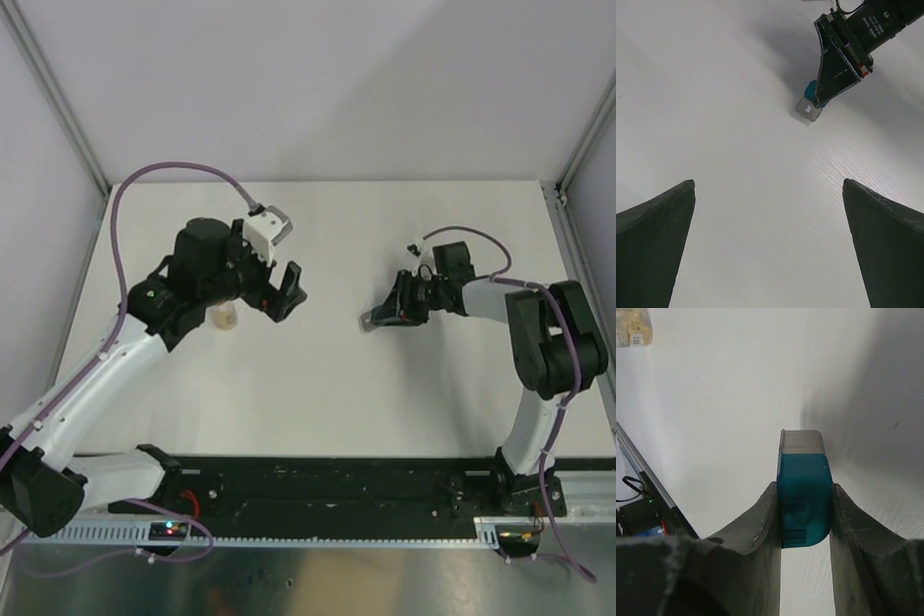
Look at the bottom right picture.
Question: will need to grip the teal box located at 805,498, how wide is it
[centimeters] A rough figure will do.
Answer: Around 2 cm, I'd say.

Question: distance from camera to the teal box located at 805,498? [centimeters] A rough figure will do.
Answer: It's roughly 12 cm from the lens.

